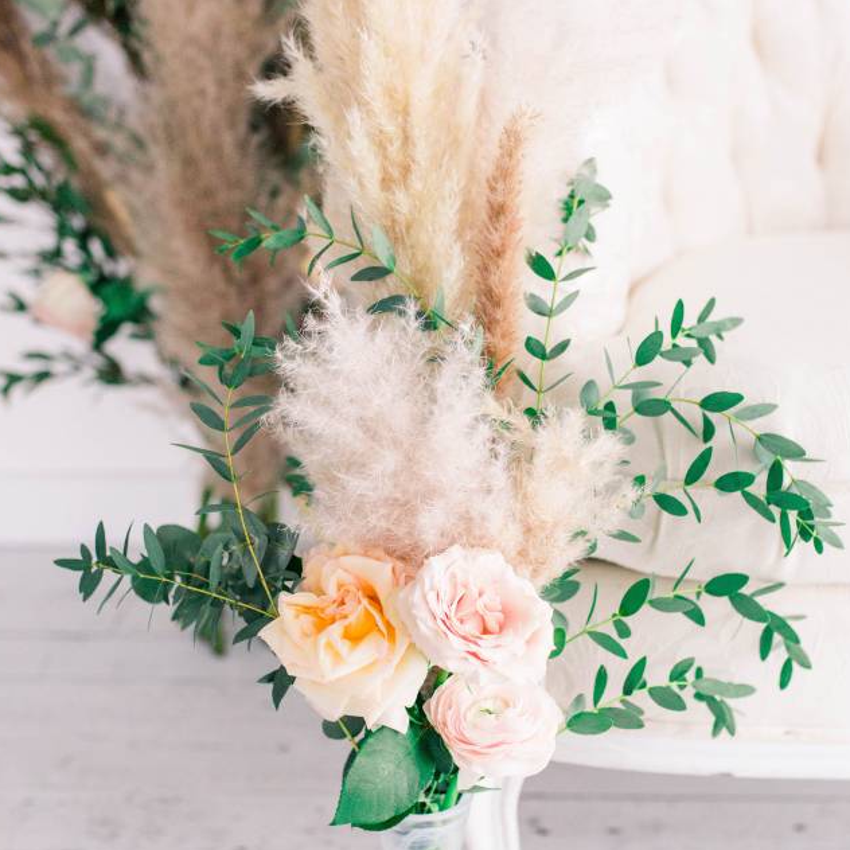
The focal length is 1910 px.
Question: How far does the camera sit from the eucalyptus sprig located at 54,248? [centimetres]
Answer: 182

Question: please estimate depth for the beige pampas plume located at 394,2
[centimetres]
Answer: 107

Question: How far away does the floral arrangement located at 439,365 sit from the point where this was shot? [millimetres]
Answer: 1121

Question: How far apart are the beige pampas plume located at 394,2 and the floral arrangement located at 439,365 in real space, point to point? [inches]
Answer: 8

